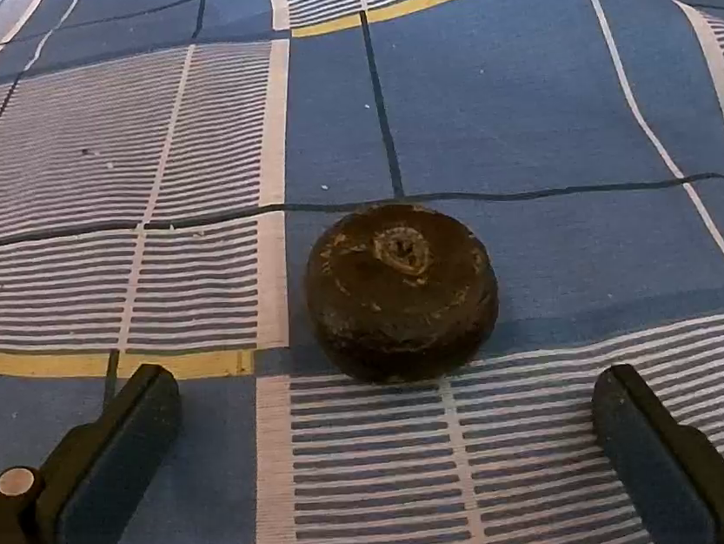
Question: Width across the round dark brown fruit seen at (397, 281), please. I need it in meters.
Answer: About 0.039m across.

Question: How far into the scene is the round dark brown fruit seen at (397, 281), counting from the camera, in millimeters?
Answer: 107mm from the camera.

